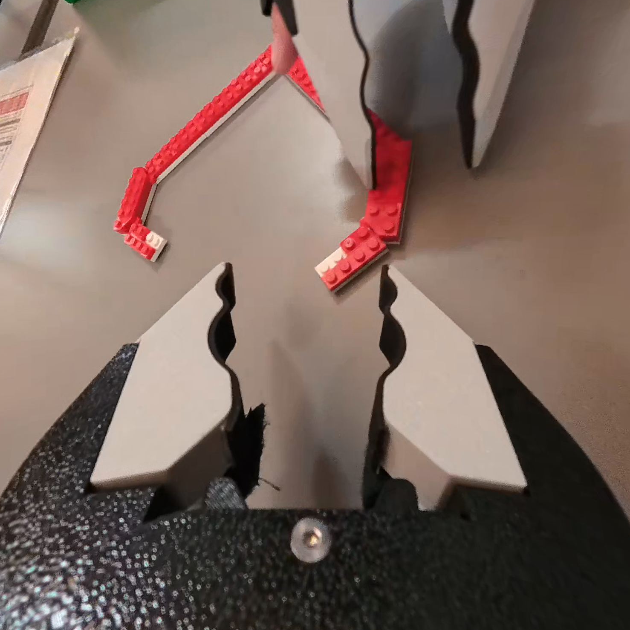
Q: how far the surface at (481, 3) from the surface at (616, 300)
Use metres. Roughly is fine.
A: 0.11m.
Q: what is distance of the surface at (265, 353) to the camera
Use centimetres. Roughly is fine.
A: 17cm.
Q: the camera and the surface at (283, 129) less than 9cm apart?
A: No.
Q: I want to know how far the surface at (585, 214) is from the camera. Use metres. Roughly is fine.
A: 0.13m.
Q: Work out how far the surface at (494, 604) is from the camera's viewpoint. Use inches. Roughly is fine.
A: 2in.
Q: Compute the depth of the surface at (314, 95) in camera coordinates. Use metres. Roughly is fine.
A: 0.19m.
